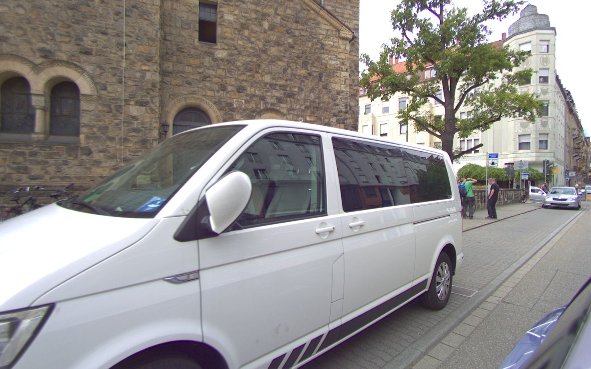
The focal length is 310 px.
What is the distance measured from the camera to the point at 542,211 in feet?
55.2

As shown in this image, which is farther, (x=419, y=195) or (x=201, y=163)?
(x=419, y=195)

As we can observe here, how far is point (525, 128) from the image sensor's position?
35.1 metres

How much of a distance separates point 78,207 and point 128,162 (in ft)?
4.21

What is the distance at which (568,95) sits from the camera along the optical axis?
49576 mm

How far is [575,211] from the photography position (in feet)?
56.6

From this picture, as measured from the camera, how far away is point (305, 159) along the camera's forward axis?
230 cm

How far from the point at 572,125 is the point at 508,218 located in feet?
194

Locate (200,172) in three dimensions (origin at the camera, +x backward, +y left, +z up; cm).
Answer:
(-156, 47, 4)

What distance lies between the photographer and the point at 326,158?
227 centimetres

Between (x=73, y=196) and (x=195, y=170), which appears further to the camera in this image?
(x=73, y=196)

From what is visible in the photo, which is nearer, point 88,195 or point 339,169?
point 88,195

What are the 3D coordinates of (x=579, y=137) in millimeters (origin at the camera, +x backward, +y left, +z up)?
(-62282, -58593, 8539)

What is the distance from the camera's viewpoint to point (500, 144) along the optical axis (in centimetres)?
3743

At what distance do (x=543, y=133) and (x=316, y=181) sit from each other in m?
43.1

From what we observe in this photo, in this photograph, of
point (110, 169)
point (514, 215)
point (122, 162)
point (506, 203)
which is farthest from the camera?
point (506, 203)

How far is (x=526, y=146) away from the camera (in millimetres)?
35306

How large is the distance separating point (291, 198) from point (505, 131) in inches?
1717

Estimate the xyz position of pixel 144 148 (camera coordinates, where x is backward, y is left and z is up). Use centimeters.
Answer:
(-268, 129, 28)

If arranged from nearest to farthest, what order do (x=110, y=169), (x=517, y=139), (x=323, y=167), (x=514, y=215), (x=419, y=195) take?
(x=323, y=167) < (x=110, y=169) < (x=419, y=195) < (x=514, y=215) < (x=517, y=139)

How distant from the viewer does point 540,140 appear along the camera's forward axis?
34.2 meters

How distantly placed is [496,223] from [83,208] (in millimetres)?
13274

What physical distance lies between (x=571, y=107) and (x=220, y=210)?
229 ft
